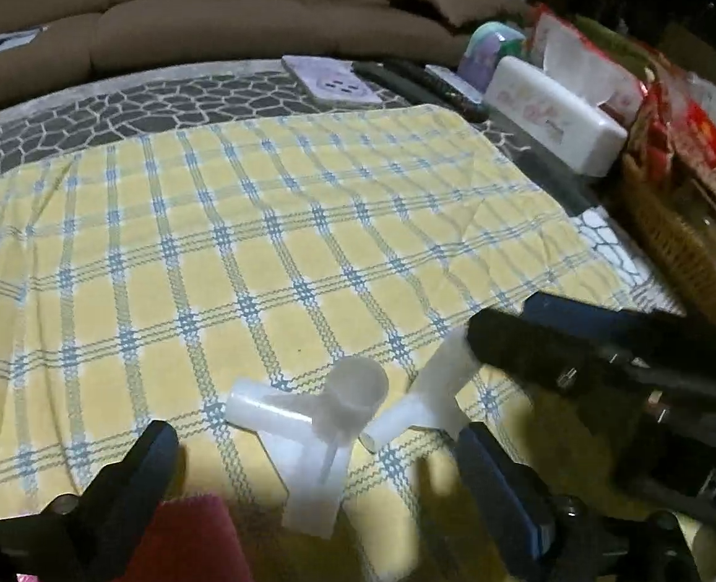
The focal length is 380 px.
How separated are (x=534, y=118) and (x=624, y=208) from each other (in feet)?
0.498

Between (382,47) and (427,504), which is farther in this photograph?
(382,47)

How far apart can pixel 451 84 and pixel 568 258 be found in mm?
354

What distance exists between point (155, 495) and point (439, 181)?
0.278m

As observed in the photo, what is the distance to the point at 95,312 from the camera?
0.148 meters

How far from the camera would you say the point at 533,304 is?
6.00 inches

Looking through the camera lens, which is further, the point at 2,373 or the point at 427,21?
the point at 427,21

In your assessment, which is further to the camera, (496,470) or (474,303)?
(474,303)

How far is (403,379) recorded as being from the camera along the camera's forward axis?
16.8cm

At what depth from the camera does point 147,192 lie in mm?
209

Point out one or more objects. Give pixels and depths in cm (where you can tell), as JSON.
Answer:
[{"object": "wicker basket", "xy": [692, 256]}, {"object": "yellow checked cloth", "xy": [259, 231], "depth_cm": 20.7}]

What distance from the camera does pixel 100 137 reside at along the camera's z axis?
0.809ft

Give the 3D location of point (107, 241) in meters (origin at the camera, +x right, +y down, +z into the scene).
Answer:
(-0.136, -0.030, 0.176)

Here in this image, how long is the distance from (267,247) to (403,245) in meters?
0.081

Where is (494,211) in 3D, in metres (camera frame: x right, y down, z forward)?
(0.108, -0.063, 0.283)

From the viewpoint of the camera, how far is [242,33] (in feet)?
2.393

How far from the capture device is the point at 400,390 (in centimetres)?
16.4

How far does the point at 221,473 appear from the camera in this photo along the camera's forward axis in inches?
4.78
